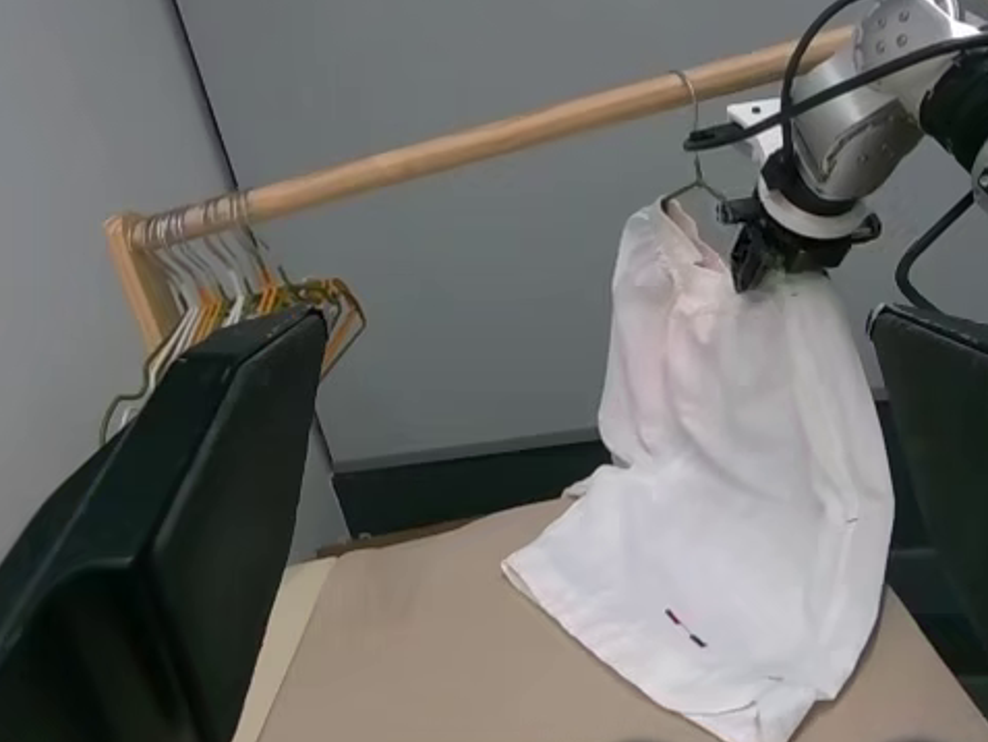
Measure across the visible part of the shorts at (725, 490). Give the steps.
Real size ≈ 27.3 cm
Endpoints: (650, 699), (804, 274)
Size in pixels = √((804 - 650)² + (699 - 274)²) = 452 px
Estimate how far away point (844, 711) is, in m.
0.386
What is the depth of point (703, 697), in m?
0.418
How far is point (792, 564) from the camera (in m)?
0.497
